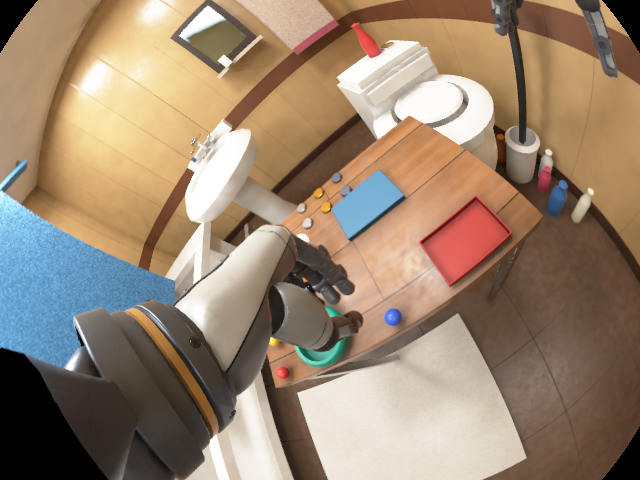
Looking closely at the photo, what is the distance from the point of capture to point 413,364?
894 mm

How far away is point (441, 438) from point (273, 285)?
1.19 m

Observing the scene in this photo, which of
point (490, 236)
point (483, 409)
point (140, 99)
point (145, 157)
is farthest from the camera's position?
point (145, 157)

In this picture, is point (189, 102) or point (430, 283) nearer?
point (430, 283)

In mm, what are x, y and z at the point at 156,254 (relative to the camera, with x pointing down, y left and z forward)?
(175, 1977, 2195)

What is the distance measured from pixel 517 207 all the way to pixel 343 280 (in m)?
0.32

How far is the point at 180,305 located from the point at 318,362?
33.7 cm

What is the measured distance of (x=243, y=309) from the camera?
77mm

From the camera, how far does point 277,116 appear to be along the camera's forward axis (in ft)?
5.61

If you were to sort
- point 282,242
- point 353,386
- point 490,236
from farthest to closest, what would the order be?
point 353,386 > point 490,236 > point 282,242

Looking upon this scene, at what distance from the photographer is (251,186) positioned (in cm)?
124.1

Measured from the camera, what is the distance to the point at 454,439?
588 mm

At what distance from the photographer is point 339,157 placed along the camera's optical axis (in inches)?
74.34

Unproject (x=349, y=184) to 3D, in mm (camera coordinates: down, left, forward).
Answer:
(-130, -69, 509)

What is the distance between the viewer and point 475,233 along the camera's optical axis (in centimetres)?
29.0

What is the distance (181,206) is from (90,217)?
1237 mm

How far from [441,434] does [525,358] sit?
0.51 metres

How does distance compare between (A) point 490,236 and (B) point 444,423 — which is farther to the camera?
(B) point 444,423

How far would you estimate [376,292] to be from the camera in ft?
1.20

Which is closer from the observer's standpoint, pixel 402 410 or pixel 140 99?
pixel 402 410

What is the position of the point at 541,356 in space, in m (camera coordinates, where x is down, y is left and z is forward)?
(0.510, -0.970, 0.529)

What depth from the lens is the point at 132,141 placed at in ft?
4.38

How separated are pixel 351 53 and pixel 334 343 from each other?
2129 mm
